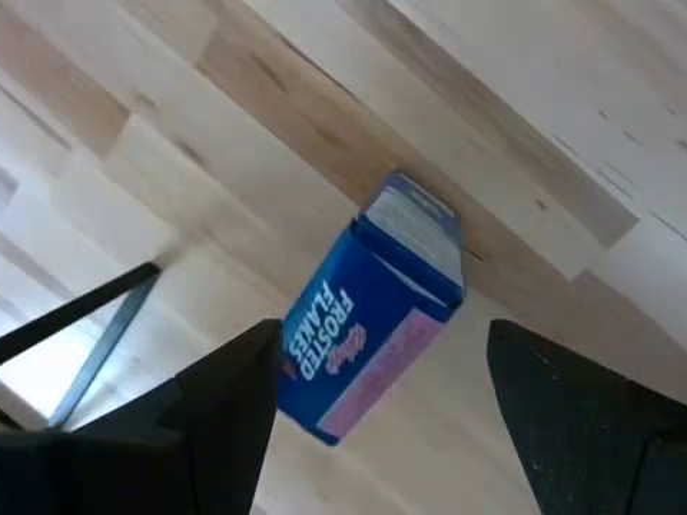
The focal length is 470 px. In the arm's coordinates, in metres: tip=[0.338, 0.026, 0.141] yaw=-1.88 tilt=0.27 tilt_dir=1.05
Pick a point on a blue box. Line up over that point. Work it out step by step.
Blue box: pixel (379, 301)
Where the gripper would land: (407, 304)
Offset right in the picture ≈ -0.009 m
Offset up in the picture ≈ 0.000 m
Picture right, in the arm's axes = (cos(yaw), sin(yaw)) = (cos(-1.88), sin(-1.88)) = (-0.304, -0.953)
Picture up, in the arm's axes = (-sin(yaw), cos(yaw)) = (0.953, -0.304)
Move = offset right · picture right + offset up · picture up = -0.009 · (-0.304, -0.953) + 0.000 · (0.953, -0.304) = (0.003, 0.009) m
Goal = tip + move = (0.338, 0.026) + (0.003, 0.009) = (0.341, 0.035) m
Length of the move = √(0.003² + 0.009²) = 0.009 m
Lined up to begin with (within 0.02 m)? 0.009 < 0.02, so yes
